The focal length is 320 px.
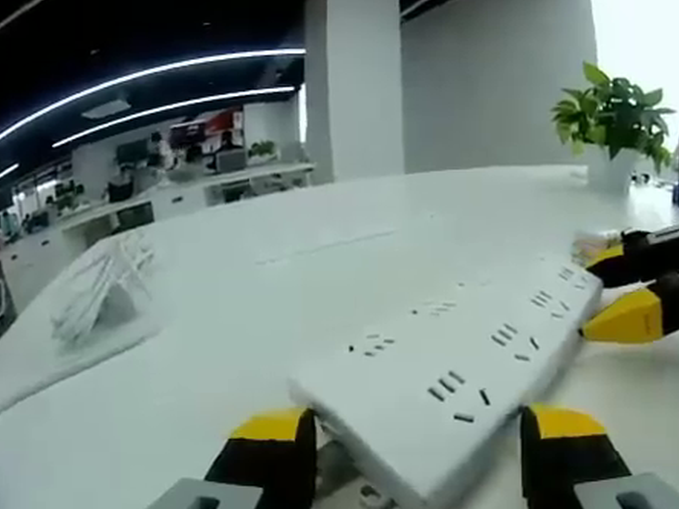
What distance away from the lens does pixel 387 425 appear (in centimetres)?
9.2

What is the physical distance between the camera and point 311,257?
1.221ft

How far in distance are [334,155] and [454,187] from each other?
2.075m

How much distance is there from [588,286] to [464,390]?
0.134 meters

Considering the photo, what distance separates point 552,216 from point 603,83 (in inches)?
22.53

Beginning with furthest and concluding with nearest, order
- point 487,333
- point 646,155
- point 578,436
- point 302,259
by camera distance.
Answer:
1. point 646,155
2. point 302,259
3. point 487,333
4. point 578,436

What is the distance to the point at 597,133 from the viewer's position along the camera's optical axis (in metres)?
0.578

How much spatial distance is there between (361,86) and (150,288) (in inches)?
107.19

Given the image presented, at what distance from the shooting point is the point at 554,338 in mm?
122

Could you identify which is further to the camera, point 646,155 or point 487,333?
point 646,155

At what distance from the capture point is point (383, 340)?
134 millimetres

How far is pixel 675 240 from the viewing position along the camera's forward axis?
13.4cm

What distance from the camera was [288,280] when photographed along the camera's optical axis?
316 mm

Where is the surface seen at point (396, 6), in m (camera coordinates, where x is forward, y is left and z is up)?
(2.450, -0.403, 2.416)

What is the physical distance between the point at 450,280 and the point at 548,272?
0.097 m

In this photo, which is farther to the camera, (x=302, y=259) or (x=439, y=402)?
(x=302, y=259)

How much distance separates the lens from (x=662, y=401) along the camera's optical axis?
8.7 centimetres

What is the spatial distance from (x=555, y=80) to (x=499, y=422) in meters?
2.702

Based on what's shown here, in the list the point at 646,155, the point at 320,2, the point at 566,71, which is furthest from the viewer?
the point at 320,2

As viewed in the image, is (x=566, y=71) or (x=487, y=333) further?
(x=566, y=71)

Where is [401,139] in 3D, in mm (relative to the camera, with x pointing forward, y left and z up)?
(2850, -545, 1072)

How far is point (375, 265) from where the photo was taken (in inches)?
12.84

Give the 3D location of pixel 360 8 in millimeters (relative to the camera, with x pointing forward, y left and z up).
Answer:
(2343, -48, 2242)
